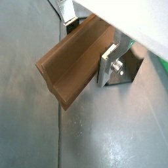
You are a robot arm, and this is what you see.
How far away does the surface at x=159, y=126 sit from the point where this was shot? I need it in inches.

9.9in

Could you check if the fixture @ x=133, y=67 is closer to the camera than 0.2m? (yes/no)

no

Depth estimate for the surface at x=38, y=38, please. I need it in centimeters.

31.5cm

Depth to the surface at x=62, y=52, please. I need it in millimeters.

108mm

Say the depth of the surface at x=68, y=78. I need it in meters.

0.115m

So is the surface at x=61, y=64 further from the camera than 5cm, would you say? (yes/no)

yes

